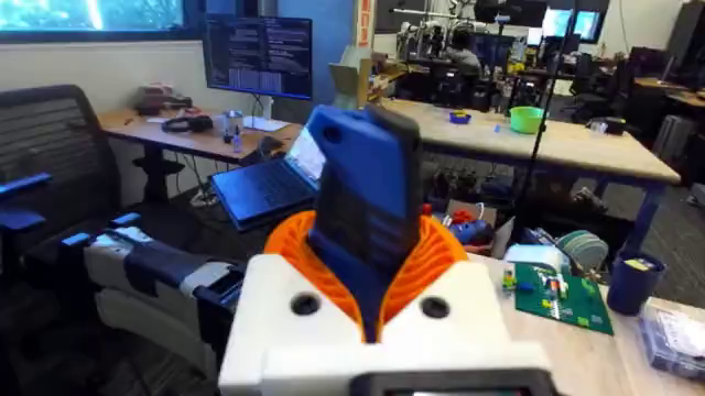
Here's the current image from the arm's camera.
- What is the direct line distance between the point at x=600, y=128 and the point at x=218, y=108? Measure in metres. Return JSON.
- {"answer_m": 2.61}
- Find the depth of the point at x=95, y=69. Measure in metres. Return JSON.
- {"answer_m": 2.11}
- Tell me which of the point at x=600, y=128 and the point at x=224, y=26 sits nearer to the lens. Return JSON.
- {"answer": "point at x=224, y=26"}
